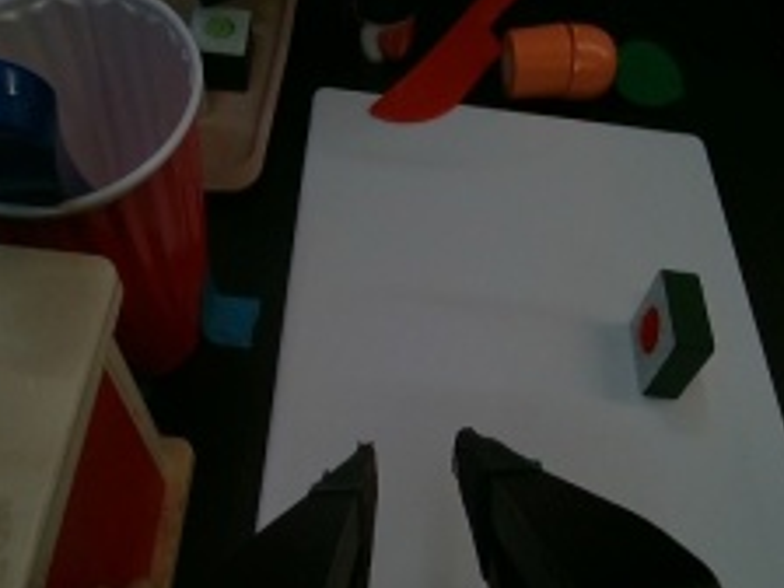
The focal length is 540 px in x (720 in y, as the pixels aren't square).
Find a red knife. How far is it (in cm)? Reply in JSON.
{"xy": [463, 54], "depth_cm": 35.7}
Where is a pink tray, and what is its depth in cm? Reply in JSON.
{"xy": [236, 127], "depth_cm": 31.4}
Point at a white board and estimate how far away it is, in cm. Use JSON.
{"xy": [488, 274], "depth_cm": 28.5}
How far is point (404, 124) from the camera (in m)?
0.329
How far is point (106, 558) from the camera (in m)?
0.168
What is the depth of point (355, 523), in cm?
10.9
